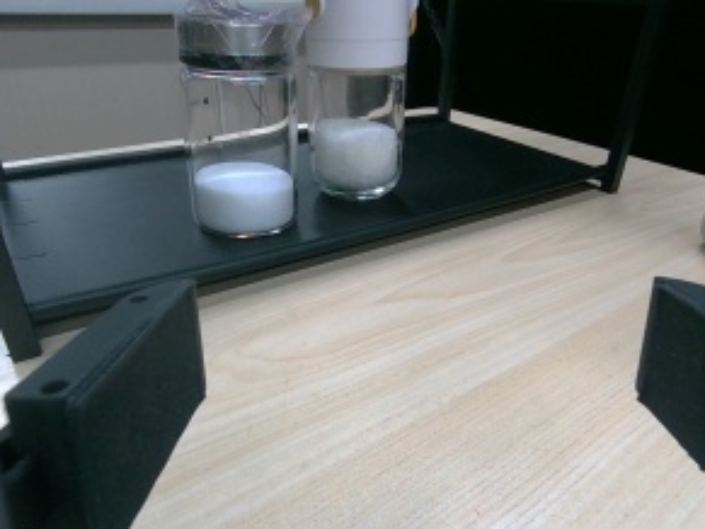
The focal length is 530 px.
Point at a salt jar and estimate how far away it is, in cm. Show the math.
Position in the image: (236, 40)
Opposite edges: (229, 234), (240, 8)
Span in pixels = √((240 - 229)² + (234 - 8)²) = 226 px
Physical span ≈ 10.9 cm
Depth = focal length · physical span / span in pixels = 530 · 10.9 / 226 = 25.6 cm
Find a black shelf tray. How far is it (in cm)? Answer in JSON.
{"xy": [105, 236], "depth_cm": 27.6}
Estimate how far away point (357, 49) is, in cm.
28.4
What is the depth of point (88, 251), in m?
0.26
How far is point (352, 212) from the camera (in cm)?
32.1
